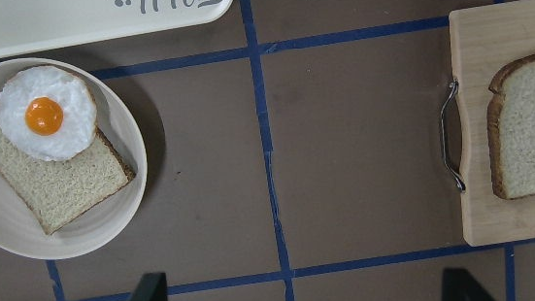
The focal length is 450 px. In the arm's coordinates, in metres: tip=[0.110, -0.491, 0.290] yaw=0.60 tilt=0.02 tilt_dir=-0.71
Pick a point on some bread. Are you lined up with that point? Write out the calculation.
Bread: at (532, 107)
Spot straight below the gripper: (278, 135)
Error right in the picture ≈ 0.237 m
Error up in the picture ≈ 0.027 m
Picture right, in the arm's axes = (cos(yaw), sin(yaw)) = (cos(0.60), sin(0.60)) = (0.825, 0.565)
Picture up, in the arm's axes = (-sin(yaw), cos(yaw)) = (-0.565, 0.825)
Move = error right × picture right + error up × picture up = 0.237 × (0.825, 0.565) + 0.027 × (-0.565, 0.825) = (0.180, 0.156) m
New position = tip + move = (0.110, -0.491) + (0.180, 0.156) = (0.290, -0.335) m
Length of the move = √(0.180² + 0.156²) = 0.238 m
Lined up (within 0.02 m)? 0.238 ≥ 0.02, so no
